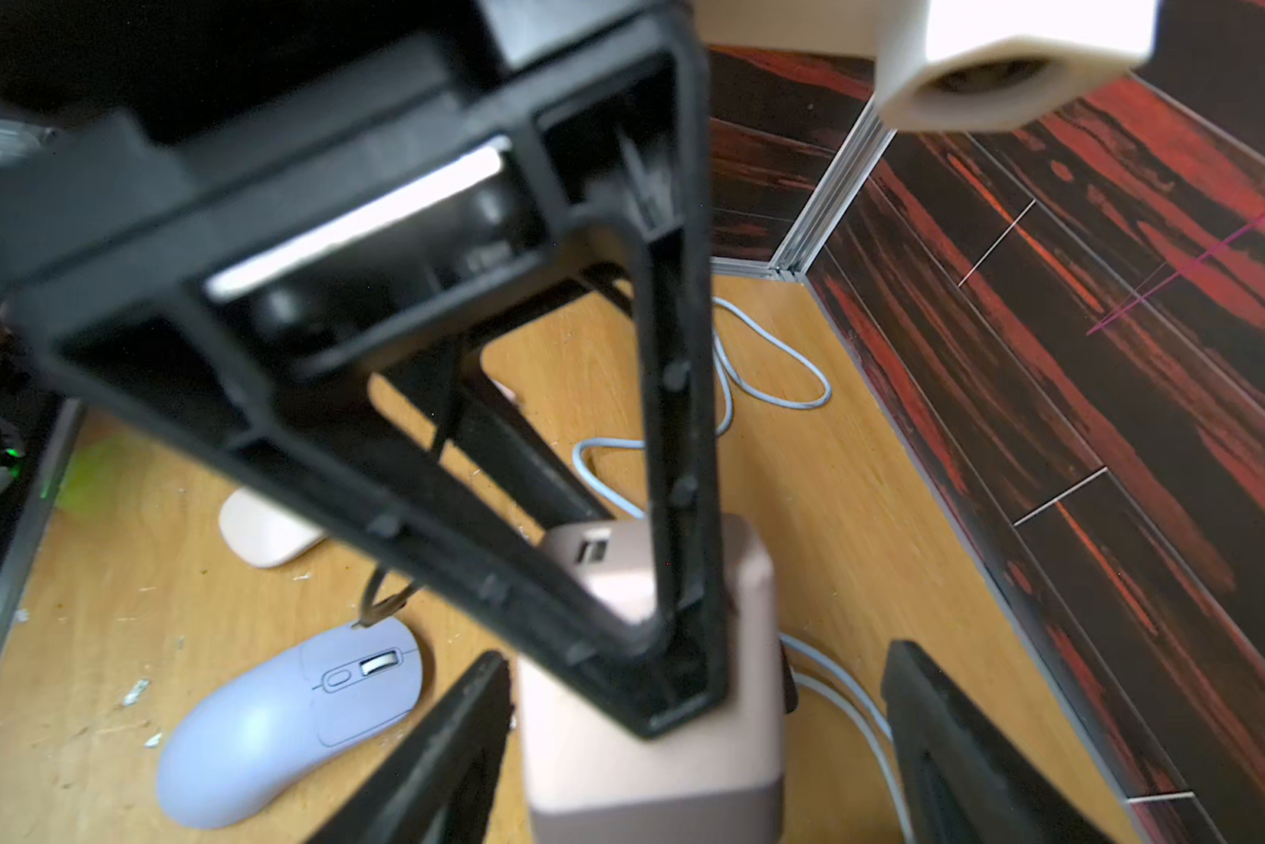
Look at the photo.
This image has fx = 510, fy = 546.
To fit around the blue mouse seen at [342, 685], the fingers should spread 5.5 cm.
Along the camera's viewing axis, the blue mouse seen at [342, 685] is 26.8 cm out.
